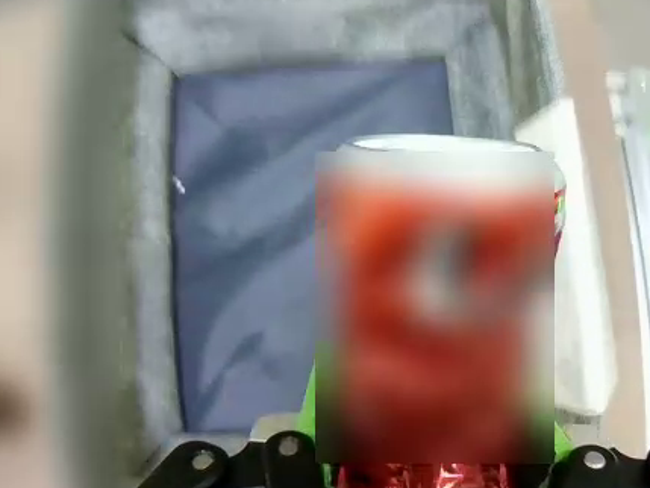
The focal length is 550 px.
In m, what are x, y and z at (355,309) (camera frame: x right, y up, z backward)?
(0.006, -0.013, -0.107)

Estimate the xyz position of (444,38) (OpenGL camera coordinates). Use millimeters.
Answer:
(68, 120, -299)

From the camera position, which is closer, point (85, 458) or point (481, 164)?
point (481, 164)

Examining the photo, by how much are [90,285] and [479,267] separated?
0.20 metres

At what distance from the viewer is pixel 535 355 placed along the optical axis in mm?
102

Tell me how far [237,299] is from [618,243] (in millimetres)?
220

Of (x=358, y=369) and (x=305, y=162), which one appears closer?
(x=358, y=369)

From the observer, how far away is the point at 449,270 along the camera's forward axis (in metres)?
0.10

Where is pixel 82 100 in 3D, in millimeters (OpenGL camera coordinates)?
(-117, 68, -241)

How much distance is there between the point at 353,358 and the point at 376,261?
0.071ft

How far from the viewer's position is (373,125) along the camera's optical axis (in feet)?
0.99

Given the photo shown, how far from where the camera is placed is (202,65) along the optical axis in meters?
0.31

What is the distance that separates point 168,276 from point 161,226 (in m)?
0.03

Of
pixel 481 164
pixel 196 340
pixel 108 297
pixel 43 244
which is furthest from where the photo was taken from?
pixel 196 340

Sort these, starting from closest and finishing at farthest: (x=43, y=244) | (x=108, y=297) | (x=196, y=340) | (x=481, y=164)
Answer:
(x=481, y=164) < (x=43, y=244) < (x=108, y=297) < (x=196, y=340)

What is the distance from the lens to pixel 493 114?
28.1 centimetres

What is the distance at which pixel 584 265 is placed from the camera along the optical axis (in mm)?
204

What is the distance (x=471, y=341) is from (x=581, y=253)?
128 mm

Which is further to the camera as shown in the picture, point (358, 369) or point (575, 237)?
point (575, 237)

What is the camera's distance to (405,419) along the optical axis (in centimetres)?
10.8

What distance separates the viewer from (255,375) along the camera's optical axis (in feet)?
0.95

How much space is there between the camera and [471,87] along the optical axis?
0.29m
